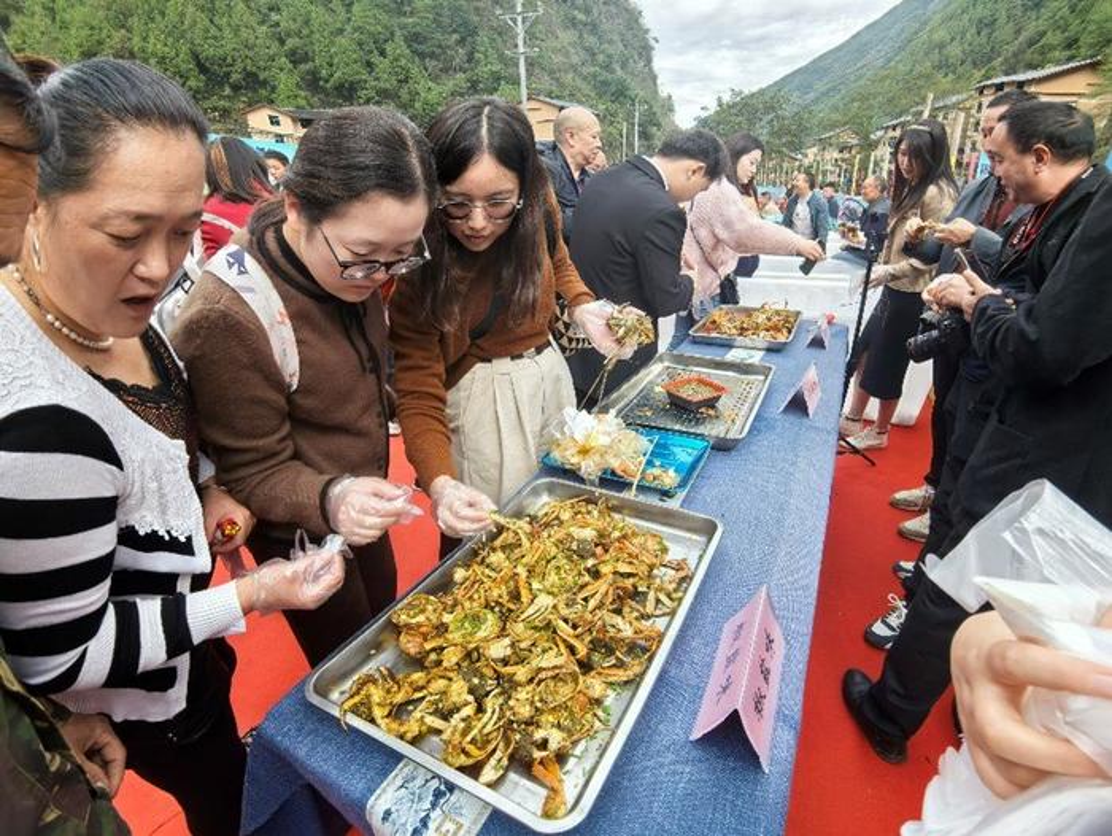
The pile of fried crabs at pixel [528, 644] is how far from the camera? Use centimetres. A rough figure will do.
It's about 91cm away.

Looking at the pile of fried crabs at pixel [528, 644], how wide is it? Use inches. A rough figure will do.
My estimate is 12in.

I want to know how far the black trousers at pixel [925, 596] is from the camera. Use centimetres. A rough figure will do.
About 127cm.

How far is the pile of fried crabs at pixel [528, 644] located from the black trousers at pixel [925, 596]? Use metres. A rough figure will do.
I'd say 0.86m.

